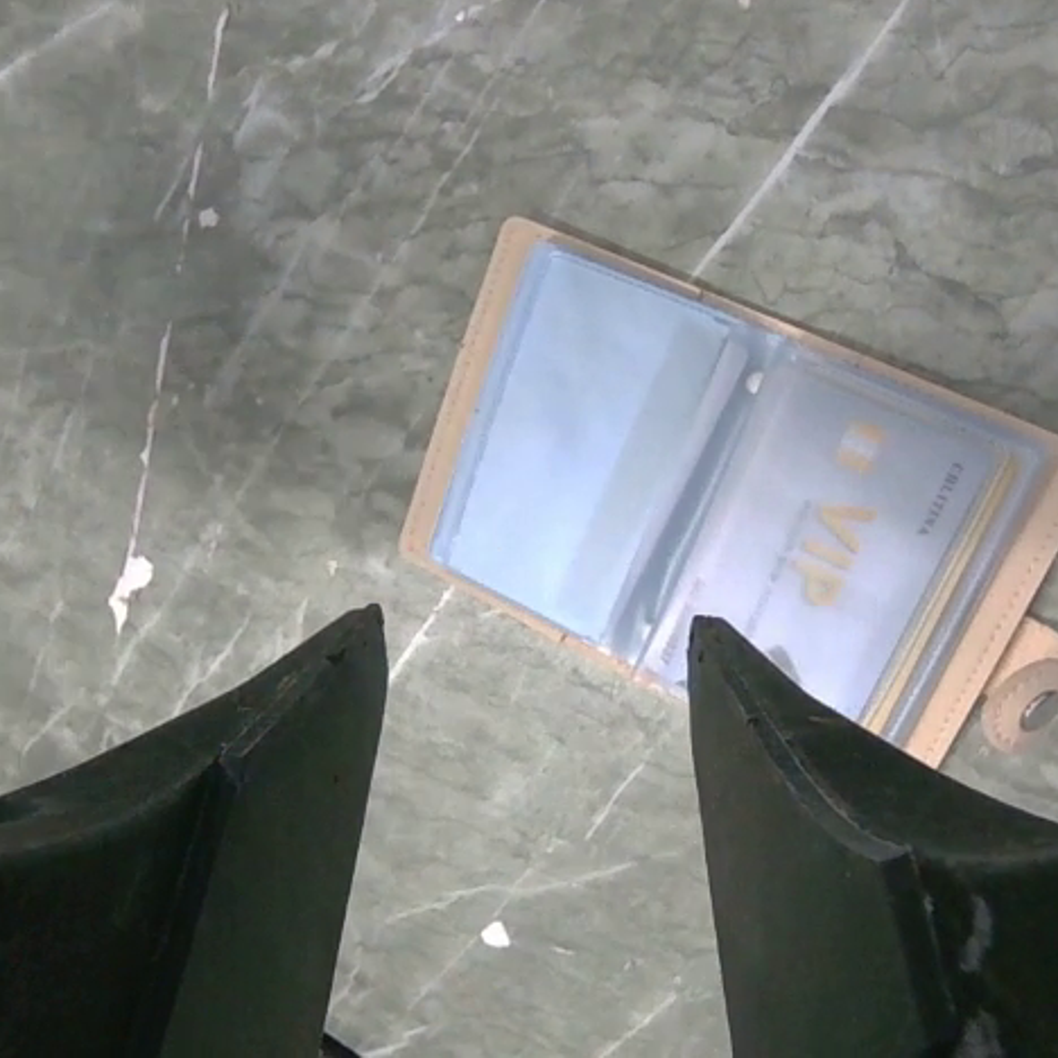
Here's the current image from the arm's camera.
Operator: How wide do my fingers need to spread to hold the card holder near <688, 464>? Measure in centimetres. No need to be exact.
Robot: Looks like 10 centimetres.
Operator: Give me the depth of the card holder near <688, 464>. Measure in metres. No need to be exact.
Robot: Looks like 0.25 metres.
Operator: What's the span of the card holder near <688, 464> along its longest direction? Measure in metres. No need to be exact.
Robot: Maybe 0.16 metres.
